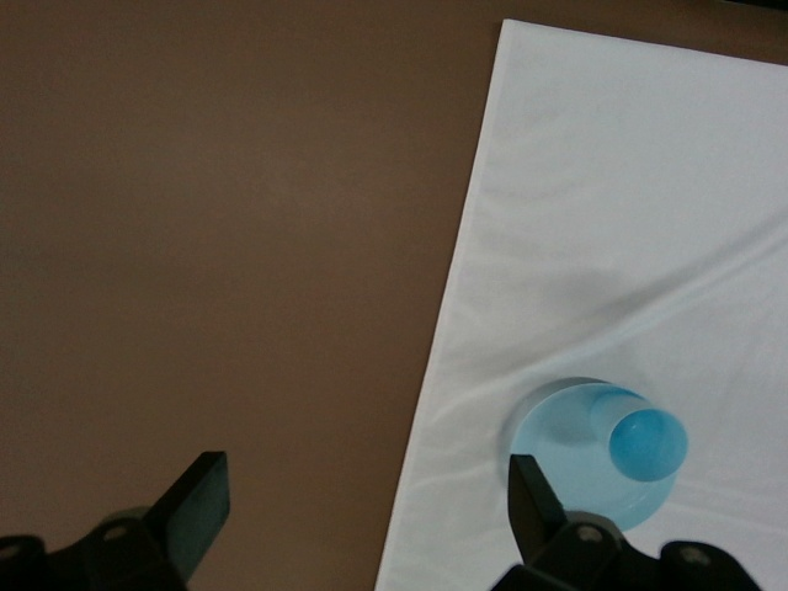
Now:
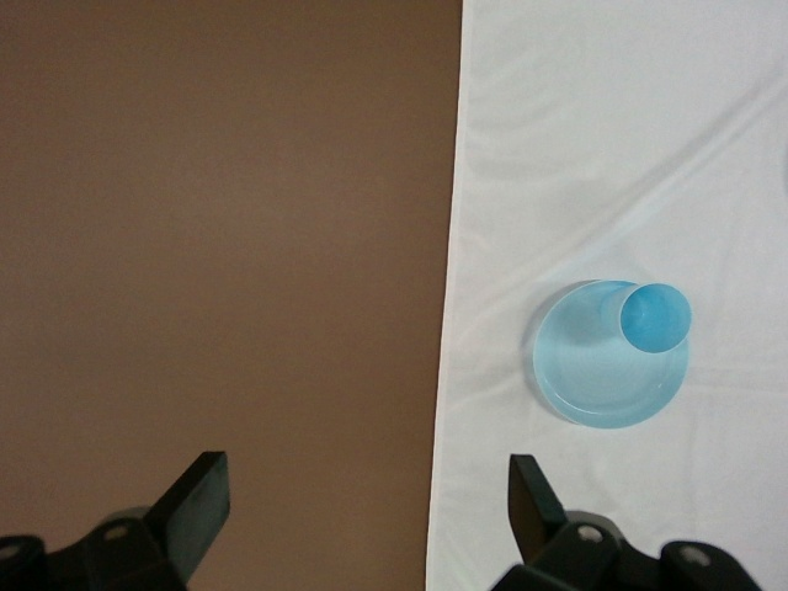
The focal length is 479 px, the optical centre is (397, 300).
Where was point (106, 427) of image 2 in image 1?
[49, 444]
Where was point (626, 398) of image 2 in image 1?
[601, 505]
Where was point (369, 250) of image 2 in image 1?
[353, 307]
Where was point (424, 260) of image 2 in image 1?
[410, 327]
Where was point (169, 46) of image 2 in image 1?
[164, 47]
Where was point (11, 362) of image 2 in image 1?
out of view
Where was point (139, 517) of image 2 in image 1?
on the gripper
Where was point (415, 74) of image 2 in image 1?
[431, 124]
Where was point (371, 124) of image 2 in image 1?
[374, 172]
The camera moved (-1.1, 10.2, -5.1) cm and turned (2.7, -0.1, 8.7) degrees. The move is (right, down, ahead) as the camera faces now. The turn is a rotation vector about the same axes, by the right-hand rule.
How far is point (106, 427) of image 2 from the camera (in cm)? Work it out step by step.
In image 1: (49, 444)
Lens distortion: small
Corrected for the turn = (49, 444) rotated by (-2.7, 0.1, -8.7) degrees = (72, 521)
Parallax in y = 521 - 427 = 94 px
Pixels from centre = 521 - 300 = 221 px
Depth = (focal length * move down - pixels from centre * move ahead) / parallax = (479 * 10.2 - 221 * (-5.1)) / 94 = (4885.8 - (-1127.1)) / 94 = 6012.9 / 94 = 64.0 cm
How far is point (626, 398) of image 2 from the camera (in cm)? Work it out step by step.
In image 1: (601, 505)
Lens distortion: small
Corrected for the turn = (601, 505) rotated by (-2.7, 0.1, -8.7) degrees = (637, 498)
Parallax in y = 498 - 398 = 100 px
Pixels from centre = 498 - 300 = 198 px
Depth = (focal length * move down - pixels from centre * move ahead) / parallax = (479 * 10.2 - 198 * (-5.1)) / 100 = (4885.8 - (-1009.8)) / 100 = 5895.6 / 100 = 59.0 cm
